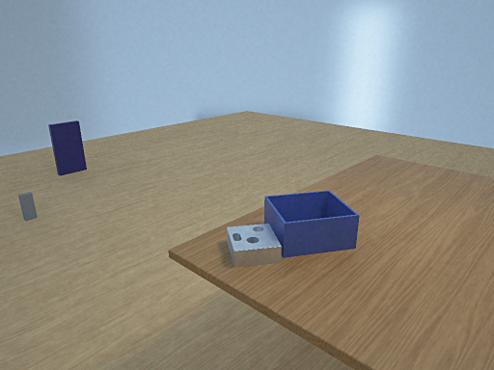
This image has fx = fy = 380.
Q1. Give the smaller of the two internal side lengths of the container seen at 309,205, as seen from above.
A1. 7.8 inches

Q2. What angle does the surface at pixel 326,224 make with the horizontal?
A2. 90°

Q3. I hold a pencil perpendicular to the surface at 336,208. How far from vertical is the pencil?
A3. 90°

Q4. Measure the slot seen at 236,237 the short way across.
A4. 1.0 inches

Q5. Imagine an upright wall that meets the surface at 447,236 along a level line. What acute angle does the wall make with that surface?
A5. 90°

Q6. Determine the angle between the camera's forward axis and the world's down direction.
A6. 69°

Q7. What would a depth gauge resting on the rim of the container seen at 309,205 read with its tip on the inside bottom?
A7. 4.2 inches

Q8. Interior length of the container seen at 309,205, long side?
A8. 8.7 inches

